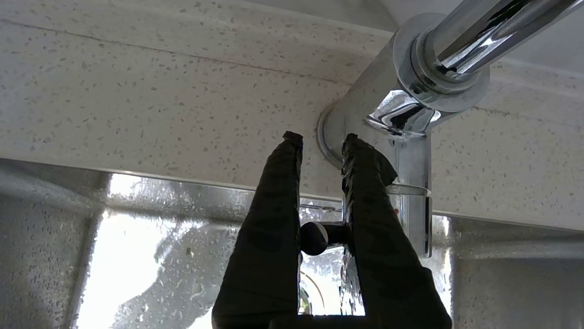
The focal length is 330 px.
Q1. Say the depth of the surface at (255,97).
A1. 235 mm

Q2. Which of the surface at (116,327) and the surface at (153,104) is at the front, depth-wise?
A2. the surface at (153,104)

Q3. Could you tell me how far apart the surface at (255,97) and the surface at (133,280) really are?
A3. 245 mm

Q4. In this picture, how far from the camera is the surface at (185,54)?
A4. 231 mm

